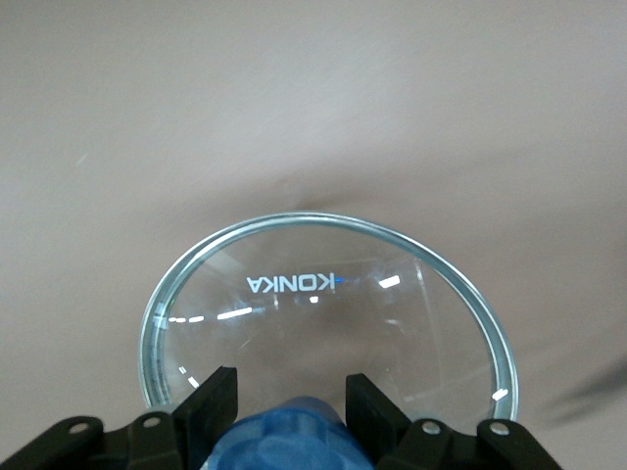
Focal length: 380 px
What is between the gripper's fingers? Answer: A blue, rounded knob-like object is between the fingers.
Tell me the distance from the camera to the surface at (213, 152). Give it in centimeters. Answer: 28.9
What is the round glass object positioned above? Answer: It is above a plain, light greyish-beige surface.
Work out which of the surface at (246, 275) and the surface at (17, 300) is closer to the camera. Answer: surface at (246, 275)
Say the depth of the lid at pixel (324, 323). Give it in centimeters. Answer: 28.0
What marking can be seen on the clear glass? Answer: The word KONKA is printed on it in white letters, appearing upside down.
